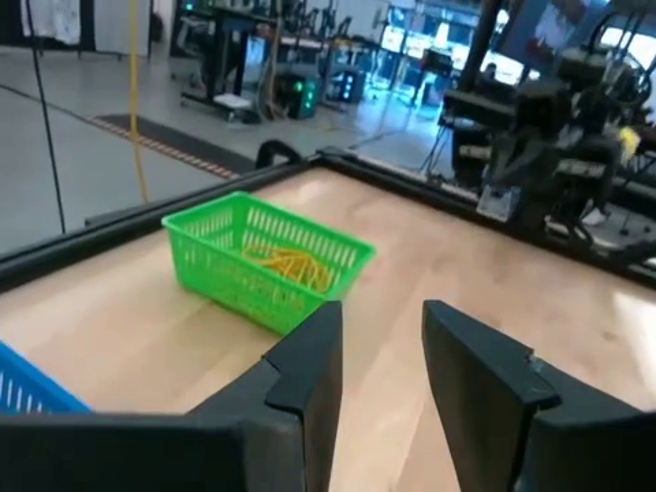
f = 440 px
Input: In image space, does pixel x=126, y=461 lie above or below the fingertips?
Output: below
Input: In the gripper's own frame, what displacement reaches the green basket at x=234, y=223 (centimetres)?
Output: 11.5 to the left, 6.9 down, 32.2 forward
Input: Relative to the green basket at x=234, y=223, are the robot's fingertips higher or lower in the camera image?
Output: lower
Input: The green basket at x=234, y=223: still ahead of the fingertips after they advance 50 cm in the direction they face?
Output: no
